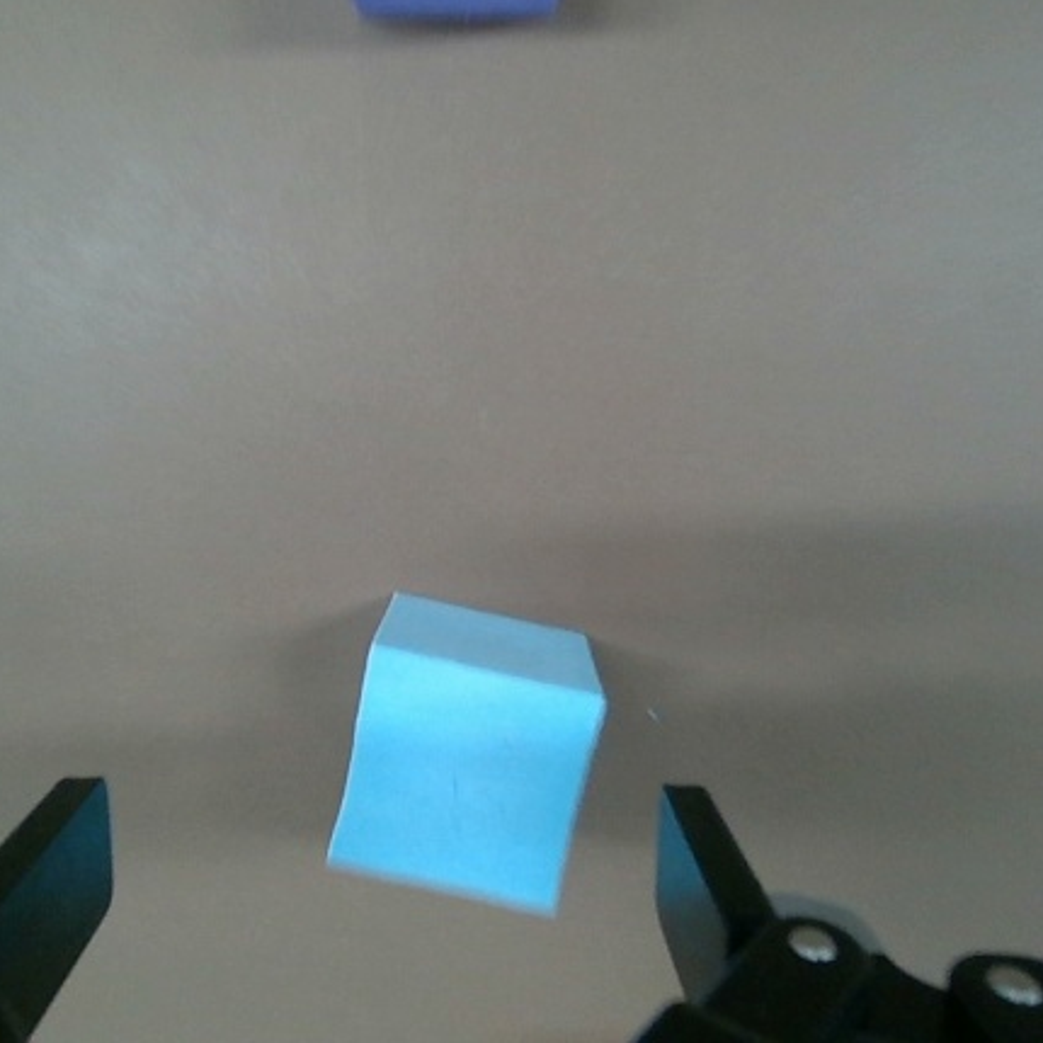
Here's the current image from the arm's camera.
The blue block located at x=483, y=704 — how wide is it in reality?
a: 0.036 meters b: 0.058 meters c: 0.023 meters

b

